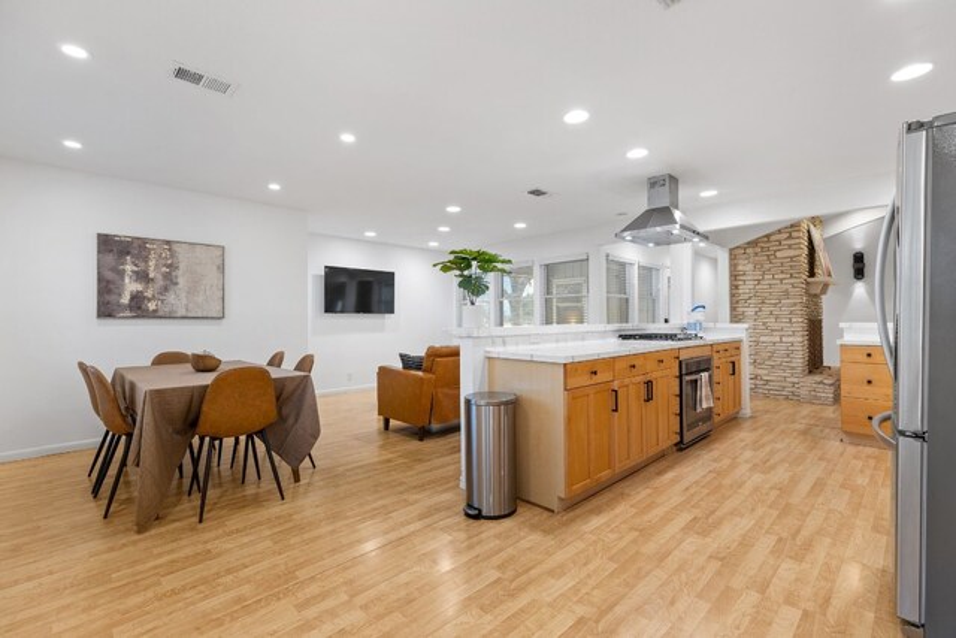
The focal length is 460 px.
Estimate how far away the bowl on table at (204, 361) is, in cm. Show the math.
Opposite edges: (190, 362), (222, 362)
True size ≈ 24.3 cm
Apparent size = 222 - 190 = 32 px
Distance = focal length × true size / apparent size = 460 × 24.3 / 32 = 349.3 cm
